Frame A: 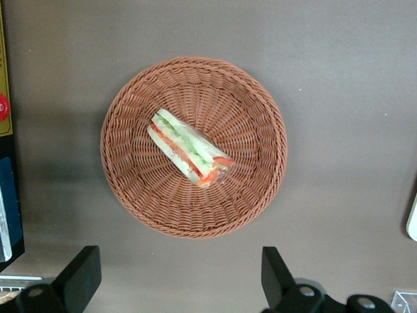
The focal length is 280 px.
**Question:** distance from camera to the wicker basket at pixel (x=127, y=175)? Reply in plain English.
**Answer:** In camera coordinates, the wicker basket at pixel (x=127, y=175) has a depth of 471mm.

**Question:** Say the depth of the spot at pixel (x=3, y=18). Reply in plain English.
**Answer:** The distance between the lens and the spot at pixel (x=3, y=18) is 434mm.

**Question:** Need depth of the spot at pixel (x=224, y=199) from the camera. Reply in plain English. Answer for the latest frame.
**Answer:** The z-distance from the camera to the spot at pixel (x=224, y=199) is 495mm.

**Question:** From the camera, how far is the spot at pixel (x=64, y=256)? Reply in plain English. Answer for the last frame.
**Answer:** From the lens, the spot at pixel (x=64, y=256) is about 550mm away.

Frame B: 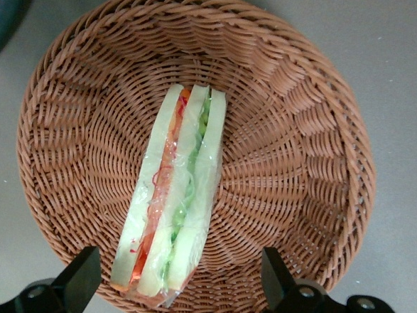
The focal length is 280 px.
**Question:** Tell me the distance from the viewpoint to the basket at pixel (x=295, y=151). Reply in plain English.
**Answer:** The distance from the camera to the basket at pixel (x=295, y=151) is 232mm.

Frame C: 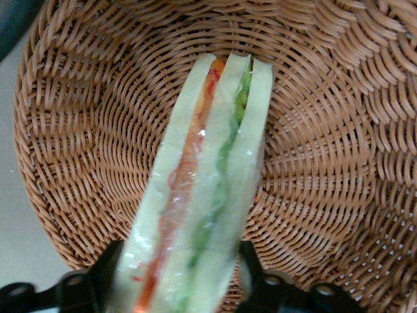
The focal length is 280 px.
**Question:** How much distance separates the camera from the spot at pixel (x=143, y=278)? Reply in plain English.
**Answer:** From where the picture was taken, the spot at pixel (x=143, y=278) is about 120mm away.

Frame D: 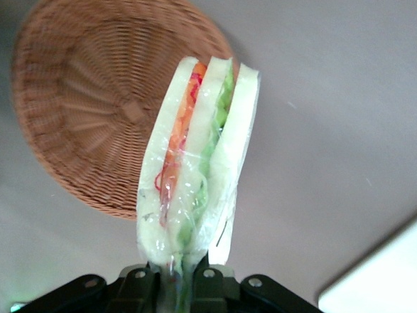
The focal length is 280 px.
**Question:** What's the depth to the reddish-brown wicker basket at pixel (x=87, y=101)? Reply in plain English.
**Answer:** From where the picture was taken, the reddish-brown wicker basket at pixel (x=87, y=101) is about 370mm away.

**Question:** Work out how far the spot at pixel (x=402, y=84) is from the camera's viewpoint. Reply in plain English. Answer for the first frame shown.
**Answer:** The spot at pixel (x=402, y=84) has a depth from the camera of 451mm.

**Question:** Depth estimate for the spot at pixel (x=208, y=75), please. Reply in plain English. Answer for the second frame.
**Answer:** The spot at pixel (x=208, y=75) lies at roughly 229mm from the camera.

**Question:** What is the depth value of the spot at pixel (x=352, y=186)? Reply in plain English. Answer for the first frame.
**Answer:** Measured from the camera, the spot at pixel (x=352, y=186) is 499mm away.

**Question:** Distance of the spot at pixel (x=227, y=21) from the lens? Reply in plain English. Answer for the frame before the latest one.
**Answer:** The spot at pixel (x=227, y=21) is at a depth of 177mm.

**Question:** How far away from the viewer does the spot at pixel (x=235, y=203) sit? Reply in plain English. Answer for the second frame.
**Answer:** Along the camera's viewing axis, the spot at pixel (x=235, y=203) is 254mm out.

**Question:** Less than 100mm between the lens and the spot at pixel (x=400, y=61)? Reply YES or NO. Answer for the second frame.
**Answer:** NO

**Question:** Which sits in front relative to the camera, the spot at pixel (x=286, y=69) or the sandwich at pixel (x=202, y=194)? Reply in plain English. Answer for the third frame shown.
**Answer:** Between the spot at pixel (x=286, y=69) and the sandwich at pixel (x=202, y=194), the lens is nearest to the sandwich at pixel (x=202, y=194).

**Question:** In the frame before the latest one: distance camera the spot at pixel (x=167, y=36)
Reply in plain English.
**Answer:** The distance from the camera to the spot at pixel (x=167, y=36) is 189mm.

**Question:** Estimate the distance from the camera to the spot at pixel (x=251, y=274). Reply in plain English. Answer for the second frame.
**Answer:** The distance from the camera to the spot at pixel (x=251, y=274) is 269mm.

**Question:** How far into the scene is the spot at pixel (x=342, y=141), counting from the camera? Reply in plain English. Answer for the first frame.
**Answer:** From the lens, the spot at pixel (x=342, y=141) is about 477mm away.

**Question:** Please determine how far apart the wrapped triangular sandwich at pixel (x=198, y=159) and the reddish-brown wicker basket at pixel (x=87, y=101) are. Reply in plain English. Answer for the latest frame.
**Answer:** In the real scene, the wrapped triangular sandwich at pixel (x=198, y=159) and the reddish-brown wicker basket at pixel (x=87, y=101) are separated by 286mm, point to point.

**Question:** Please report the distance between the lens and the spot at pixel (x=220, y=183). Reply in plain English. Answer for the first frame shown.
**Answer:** The scene depth at the spot at pixel (x=220, y=183) is 489mm.

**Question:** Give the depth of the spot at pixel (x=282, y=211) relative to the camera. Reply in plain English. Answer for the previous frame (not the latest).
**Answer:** The distance between the lens and the spot at pixel (x=282, y=211) is 202mm.

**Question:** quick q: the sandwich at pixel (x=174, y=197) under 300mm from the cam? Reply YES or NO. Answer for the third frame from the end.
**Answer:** YES

